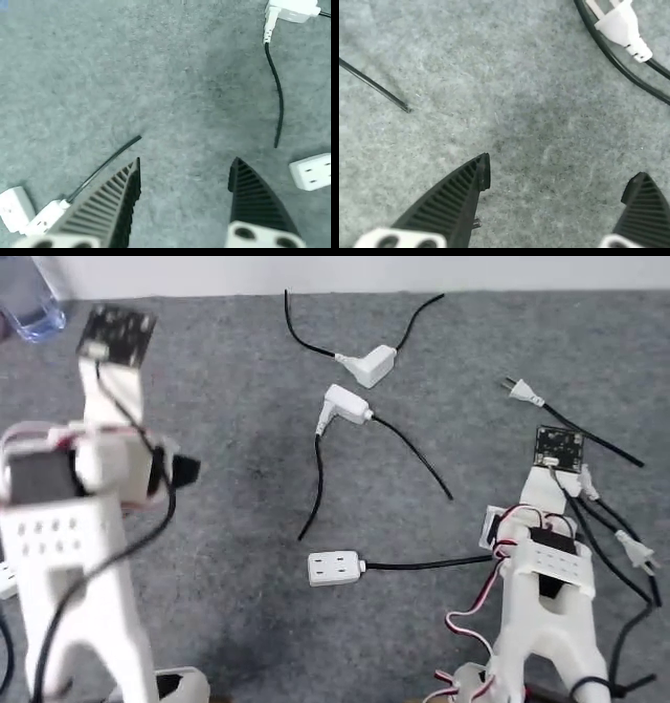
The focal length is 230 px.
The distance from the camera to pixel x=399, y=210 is 6 inches.
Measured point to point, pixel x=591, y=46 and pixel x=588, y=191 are 4 inches apart.
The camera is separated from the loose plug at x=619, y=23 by 6 inches.
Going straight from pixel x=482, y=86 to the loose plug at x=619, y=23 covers 4 inches.
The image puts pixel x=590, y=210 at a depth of 6 inches.
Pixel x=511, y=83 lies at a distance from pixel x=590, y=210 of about 4 inches.
